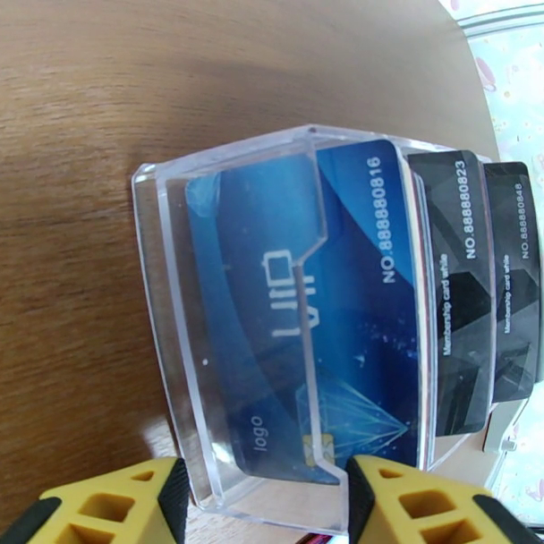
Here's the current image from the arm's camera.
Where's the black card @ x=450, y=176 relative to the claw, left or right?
For the black card @ x=450, y=176, it's right.
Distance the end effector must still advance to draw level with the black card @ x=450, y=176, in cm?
Something like 2.9 centimetres.
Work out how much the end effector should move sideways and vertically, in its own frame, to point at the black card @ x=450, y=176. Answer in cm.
Move 4.3 centimetres to the right and 6.9 centimetres up.
